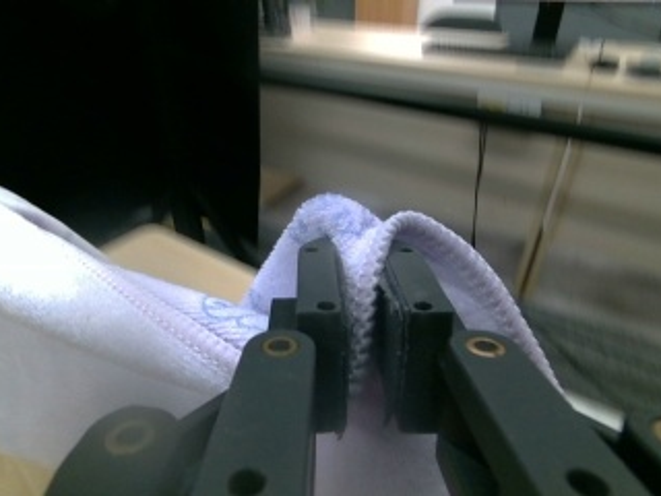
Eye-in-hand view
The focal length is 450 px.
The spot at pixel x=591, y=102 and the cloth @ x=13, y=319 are 132.4 centimetres apart.
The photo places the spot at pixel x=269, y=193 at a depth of 211.6 centimetres.
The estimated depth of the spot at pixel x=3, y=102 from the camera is 87.5 centimetres.
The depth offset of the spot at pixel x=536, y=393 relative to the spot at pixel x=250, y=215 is -147.9 centimetres.
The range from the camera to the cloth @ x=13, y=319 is 13.3 centimetres.
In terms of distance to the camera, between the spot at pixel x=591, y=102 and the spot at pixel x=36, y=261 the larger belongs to the spot at pixel x=591, y=102.
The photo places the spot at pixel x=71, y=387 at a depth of 13.8 centimetres.
